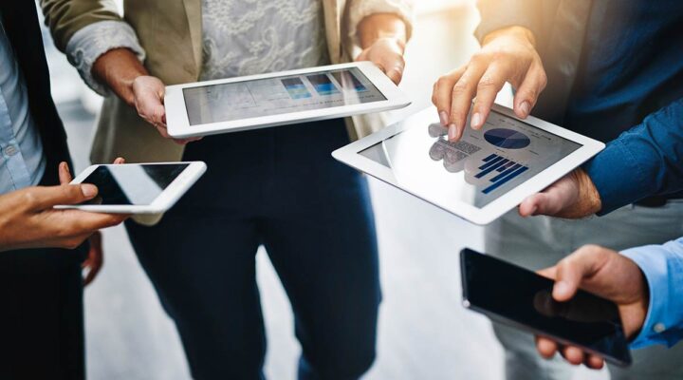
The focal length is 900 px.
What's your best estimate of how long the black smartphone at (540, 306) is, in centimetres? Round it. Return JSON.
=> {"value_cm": 16}
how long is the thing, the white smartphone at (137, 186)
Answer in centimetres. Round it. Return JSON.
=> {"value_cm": 15}
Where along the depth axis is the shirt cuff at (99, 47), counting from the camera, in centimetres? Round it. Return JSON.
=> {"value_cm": 97}
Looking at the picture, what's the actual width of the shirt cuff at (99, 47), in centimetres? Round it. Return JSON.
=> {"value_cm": 8}
